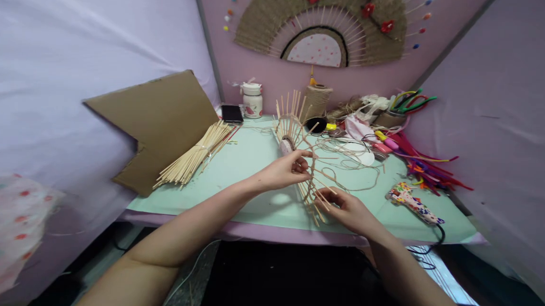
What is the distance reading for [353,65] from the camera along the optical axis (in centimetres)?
50.8

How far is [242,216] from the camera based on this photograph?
1.067 feet

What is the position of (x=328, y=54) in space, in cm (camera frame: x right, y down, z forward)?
(18.2, -42.5, 48.9)

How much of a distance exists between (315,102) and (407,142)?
38.4 cm

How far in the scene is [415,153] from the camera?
48.9 centimetres

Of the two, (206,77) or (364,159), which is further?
(206,77)

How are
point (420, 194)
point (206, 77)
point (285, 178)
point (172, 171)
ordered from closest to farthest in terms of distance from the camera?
point (285, 178) → point (172, 171) → point (420, 194) → point (206, 77)

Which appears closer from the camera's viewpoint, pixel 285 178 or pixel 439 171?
pixel 285 178

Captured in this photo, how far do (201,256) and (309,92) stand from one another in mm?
1215

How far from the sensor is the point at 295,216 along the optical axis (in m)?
0.327

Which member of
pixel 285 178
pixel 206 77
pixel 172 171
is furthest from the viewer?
pixel 206 77

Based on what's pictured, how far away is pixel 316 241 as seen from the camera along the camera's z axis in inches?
11.89

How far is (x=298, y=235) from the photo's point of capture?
305 mm

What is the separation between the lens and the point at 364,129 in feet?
1.852

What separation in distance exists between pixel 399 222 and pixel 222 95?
32.36 inches

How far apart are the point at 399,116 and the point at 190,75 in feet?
2.435

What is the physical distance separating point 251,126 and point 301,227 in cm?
48.6

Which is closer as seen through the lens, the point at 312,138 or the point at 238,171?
the point at 238,171

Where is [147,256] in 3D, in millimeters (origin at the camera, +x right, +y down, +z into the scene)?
(-176, 194, 213)

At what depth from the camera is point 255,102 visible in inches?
24.46

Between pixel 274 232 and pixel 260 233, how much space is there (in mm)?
29

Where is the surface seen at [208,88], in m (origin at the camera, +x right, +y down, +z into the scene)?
(-0.233, -0.311, 0.558)

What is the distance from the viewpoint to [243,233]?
12.09 inches
